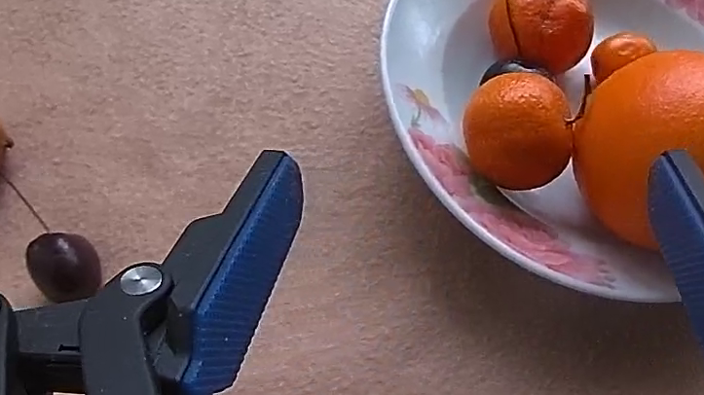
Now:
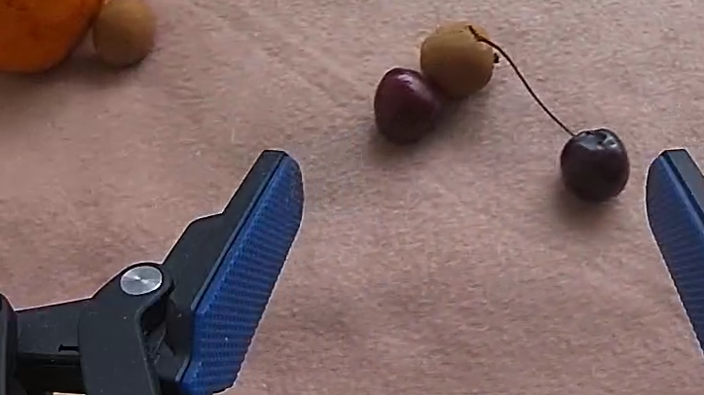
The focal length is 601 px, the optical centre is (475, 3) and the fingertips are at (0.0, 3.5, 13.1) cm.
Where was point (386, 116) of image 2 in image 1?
out of view
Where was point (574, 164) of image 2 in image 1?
[37, 268]
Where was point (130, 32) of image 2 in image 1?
out of view
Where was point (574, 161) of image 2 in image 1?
[35, 265]
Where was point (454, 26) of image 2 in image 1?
out of view
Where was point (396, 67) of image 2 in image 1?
out of view
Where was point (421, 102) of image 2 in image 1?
out of view
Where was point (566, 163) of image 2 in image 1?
[31, 266]
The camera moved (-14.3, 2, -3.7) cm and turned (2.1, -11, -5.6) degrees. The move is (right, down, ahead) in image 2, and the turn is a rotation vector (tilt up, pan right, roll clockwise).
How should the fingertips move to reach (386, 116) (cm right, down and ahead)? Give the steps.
Same point in image 1: out of view, so can't triangulate
Estimated depth ≈ 19.2 cm
Right of the camera = (x - centre x) × depth / focal length = (386 - 475) × 19.2 / 601 = -2.8 cm
Down from the camera = (y - centre y) × depth / focal length = (116 - 3) × 19.2 / 601 = 3.6 cm
From the fingertips = (right, down, depth) - fingertips = (-2.8, 3.6, 19.2) - (0.0, 3.5, 13.1) = (-2.8, 0.1, 6.1) cm
Between the fingers? no
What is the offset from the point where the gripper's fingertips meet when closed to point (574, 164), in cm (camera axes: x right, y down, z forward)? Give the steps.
Same point in image 1: (37, 268)
Lens distortion: too large to triangulate
Estimated depth ≈ 18.4 cm
Right of the camera ≈ 3.2 cm
Down from the camera ≈ 5.1 cm
From the fingertips = (right, down, depth) - fingertips = (3.2, 5.1, 18.4) - (0.0, 3.5, 13.1) = (3.2, 1.6, 5.3) cm
Between the fingers? no
